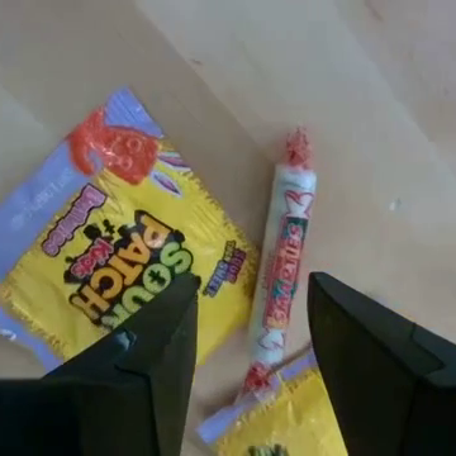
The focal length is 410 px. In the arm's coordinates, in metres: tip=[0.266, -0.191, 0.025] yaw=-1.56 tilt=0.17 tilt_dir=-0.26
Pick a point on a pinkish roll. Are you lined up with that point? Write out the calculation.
Pinkish roll: at (283, 259)
Going straight down, the gripper lands at: (252, 267)
Offset right in the picture ≈ 0.009 m
Offset up in the picture ≈ 0.004 m
Picture right, in the arm's axes = (cos(yaw), sin(yaw)) = (cos(-1.56), sin(-1.56)) = (0.011, -1.000)
Picture up, in the arm's axes = (-sin(yaw), cos(yaw)) = (1.000, 0.011)
Move = offset right × picture right + offset up × picture up = 0.009 × (0.011, -1.000) + 0.004 × (1.000, 0.011) = (0.004, -0.009) m
New position = tip + move = (0.266, -0.191) + (0.004, -0.009) = (0.270, -0.200) m
Distance to move = √(0.004² + (-0.009)²) = 0.010 m
Lined up (within 0.02 m)? 0.010 < 0.02, so yes
